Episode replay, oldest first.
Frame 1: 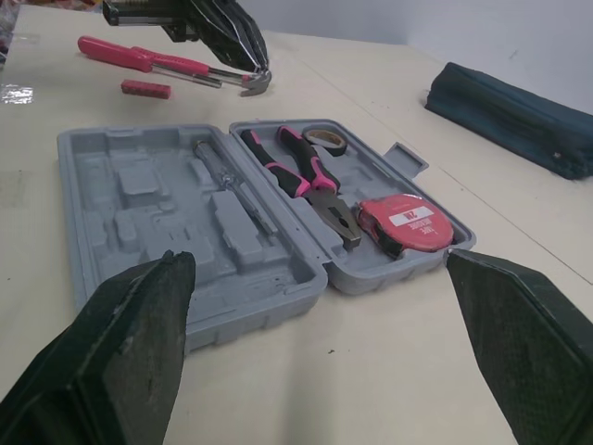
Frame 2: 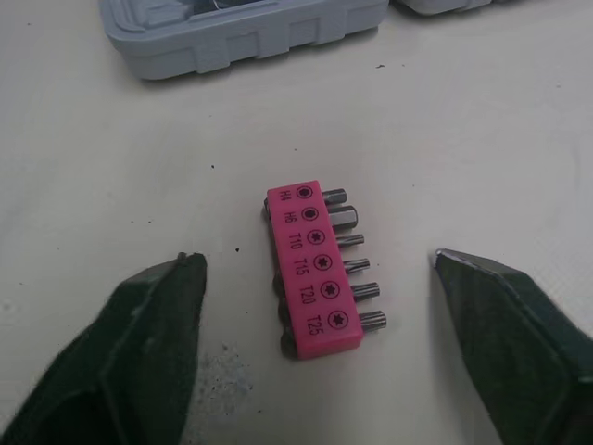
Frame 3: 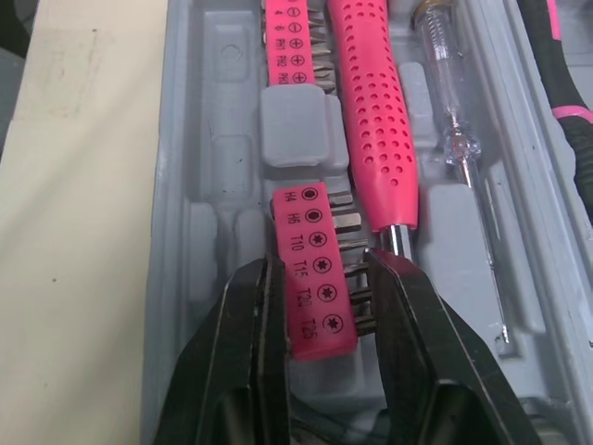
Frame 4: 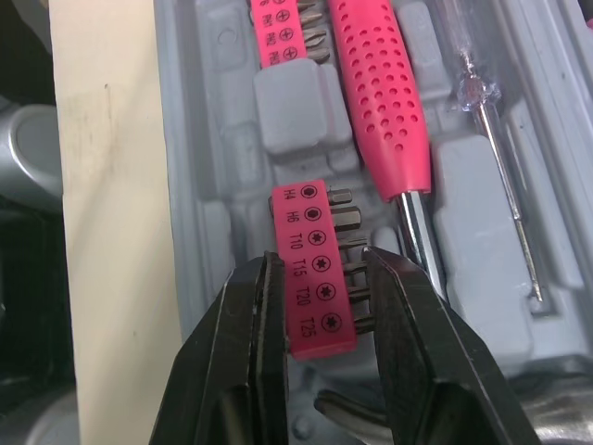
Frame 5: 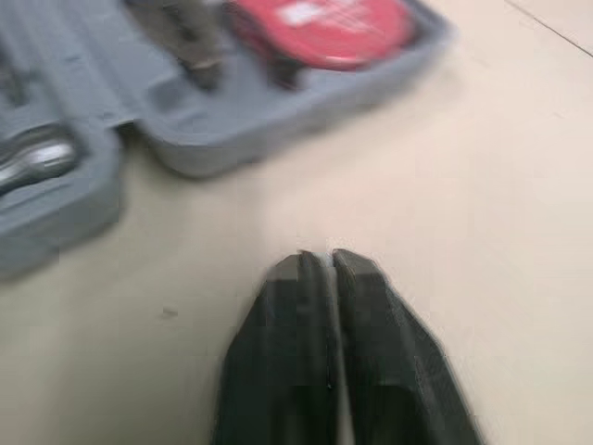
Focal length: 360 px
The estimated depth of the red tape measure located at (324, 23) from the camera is 13.2 cm.
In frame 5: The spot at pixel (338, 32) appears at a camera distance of 13.1 cm.
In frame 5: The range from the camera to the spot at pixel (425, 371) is 6.0 cm.
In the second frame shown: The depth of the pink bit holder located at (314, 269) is 9.1 cm.
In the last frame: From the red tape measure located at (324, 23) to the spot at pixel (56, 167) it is 10.2 cm.
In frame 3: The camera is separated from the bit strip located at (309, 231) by 10.0 cm.
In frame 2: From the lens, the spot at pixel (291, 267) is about 9.2 cm away.
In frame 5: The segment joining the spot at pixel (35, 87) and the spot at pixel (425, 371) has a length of 13.8 cm.
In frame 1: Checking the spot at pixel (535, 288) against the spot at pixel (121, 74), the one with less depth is the spot at pixel (535, 288).
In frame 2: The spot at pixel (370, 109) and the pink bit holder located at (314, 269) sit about 7.2 cm from each other.
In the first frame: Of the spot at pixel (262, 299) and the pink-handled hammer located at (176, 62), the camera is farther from the pink-handled hammer located at (176, 62).
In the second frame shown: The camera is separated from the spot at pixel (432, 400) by 8.3 cm.
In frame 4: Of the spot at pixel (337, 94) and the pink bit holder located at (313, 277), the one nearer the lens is the pink bit holder located at (313, 277).
